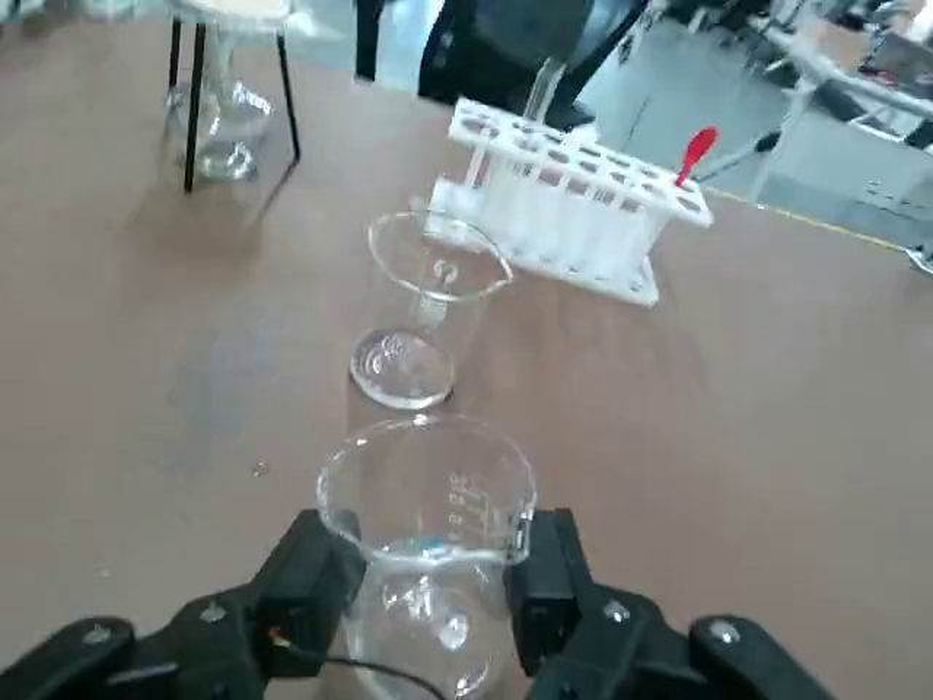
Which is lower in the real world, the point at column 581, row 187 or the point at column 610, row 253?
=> the point at column 610, row 253
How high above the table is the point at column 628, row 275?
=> 1.6 cm
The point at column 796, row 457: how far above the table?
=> 0.0 cm
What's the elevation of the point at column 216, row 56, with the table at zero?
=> 9.1 cm
